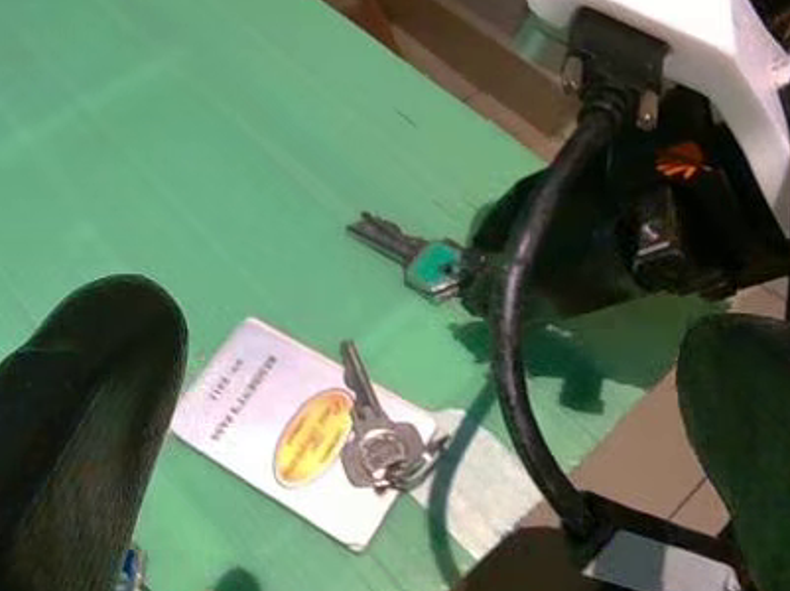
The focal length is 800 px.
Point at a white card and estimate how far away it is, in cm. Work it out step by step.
Pixel: (268, 406)
Edges: (261, 491), (340, 369)
Span in pixels = √((340 − 261)² + (491 − 369)²) = 145 px
True span ≈ 4.8 cm
Depth = focal length × true span ÷ span in pixels = 800 × 4.8 ÷ 145 = 26.5 cm
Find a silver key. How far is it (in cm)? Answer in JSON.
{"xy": [383, 446], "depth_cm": 26.1}
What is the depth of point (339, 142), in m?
0.35
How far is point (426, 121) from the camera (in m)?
0.35
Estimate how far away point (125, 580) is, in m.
0.24
